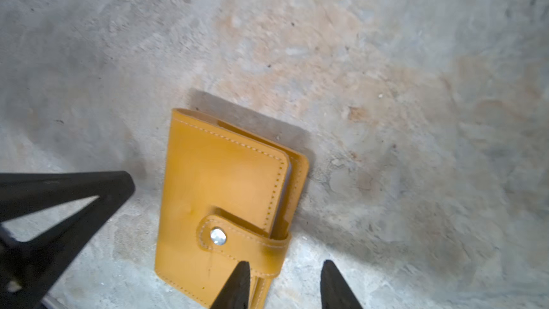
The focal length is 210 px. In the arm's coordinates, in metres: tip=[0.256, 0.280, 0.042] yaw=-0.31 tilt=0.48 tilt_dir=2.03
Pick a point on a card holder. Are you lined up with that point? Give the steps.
Card holder: pixel (234, 176)
Going straight down, the gripper lands at: (302, 234)
Error right in the picture ≈ -0.031 m
Error up in the picture ≈ 0.034 m
Picture right, in the arm's axes = (cos(yaw), sin(yaw)) = (cos(-0.31), sin(-0.31)) = (0.952, -0.305)
Picture up, in the arm's axes = (-sin(yaw), cos(yaw)) = (0.305, 0.952)
Move = error right · picture right + error up · picture up = -0.031 · (0.952, -0.305) + 0.034 · (0.305, 0.952) = (-0.019, 0.042) m
Target = tip + move = (0.256, 0.280) + (-0.019, 0.042) = (0.237, 0.322) m
Length of the move = √((-0.019)² + 0.042²) = 0.046 m
Lined up (within 0.02 m)? 0.046 ≥ 0.02, so no
